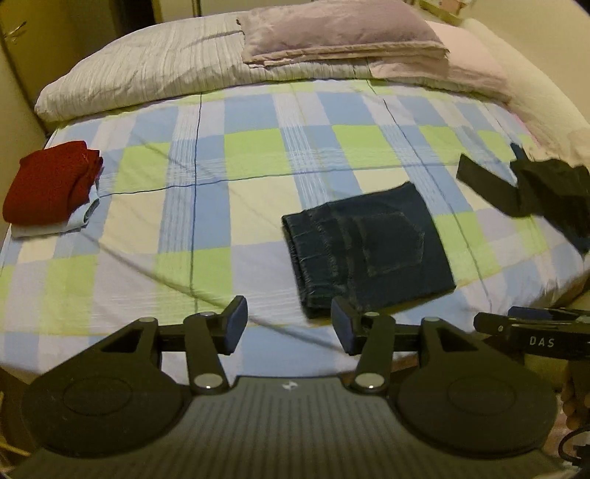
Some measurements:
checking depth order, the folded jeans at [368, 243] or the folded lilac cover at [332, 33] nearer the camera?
the folded jeans
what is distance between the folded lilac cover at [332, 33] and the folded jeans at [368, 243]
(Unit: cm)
about 77.7 cm
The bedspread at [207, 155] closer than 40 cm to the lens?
no
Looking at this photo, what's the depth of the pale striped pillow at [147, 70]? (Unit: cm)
about 68.2 cm
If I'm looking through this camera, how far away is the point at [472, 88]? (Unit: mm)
about 836 mm
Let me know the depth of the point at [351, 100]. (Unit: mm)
about 781 mm
